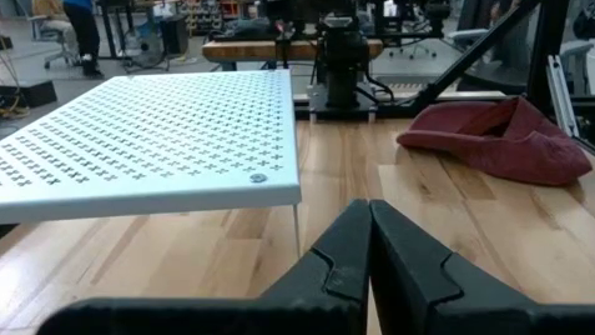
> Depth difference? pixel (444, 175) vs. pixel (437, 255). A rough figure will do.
0.43 meters
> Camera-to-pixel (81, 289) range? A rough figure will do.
0.37 meters
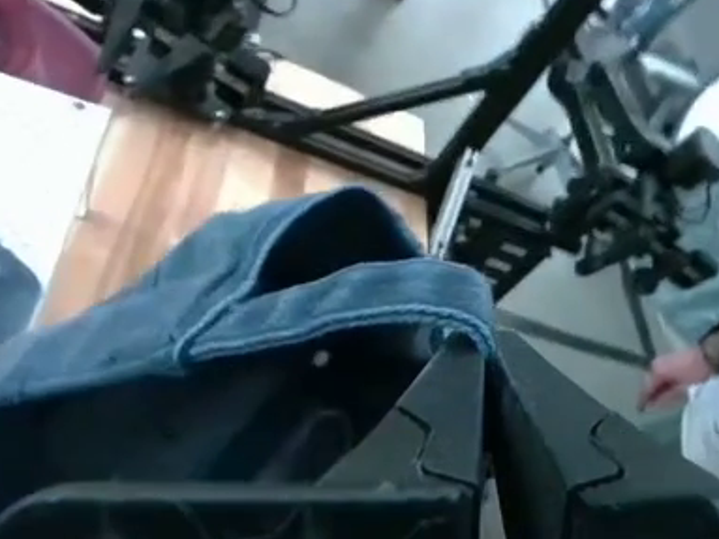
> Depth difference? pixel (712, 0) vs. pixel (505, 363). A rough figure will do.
2.31 meters
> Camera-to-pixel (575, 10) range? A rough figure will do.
0.66 meters
